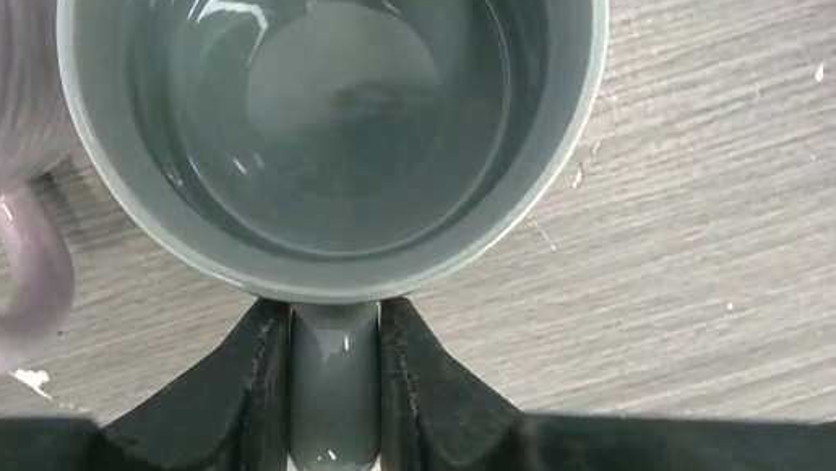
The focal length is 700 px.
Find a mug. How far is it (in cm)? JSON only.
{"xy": [330, 7], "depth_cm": 15.7}
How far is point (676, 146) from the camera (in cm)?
21.7
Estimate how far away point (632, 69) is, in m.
0.209
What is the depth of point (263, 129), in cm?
15.7
